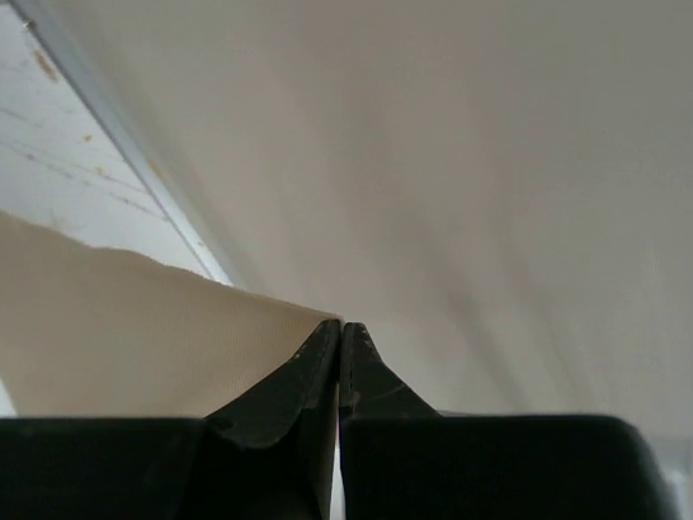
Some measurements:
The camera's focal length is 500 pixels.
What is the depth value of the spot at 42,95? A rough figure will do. 490 mm
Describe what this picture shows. Dark gripper fingers are at the tip of a piece of beige, fabric-like material, in front of a plain greyish surface with a scuffed white area at the upper left.
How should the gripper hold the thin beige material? Pinch it gently by its edge.
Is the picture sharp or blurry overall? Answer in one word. Blurry
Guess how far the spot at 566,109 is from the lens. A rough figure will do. 379 mm
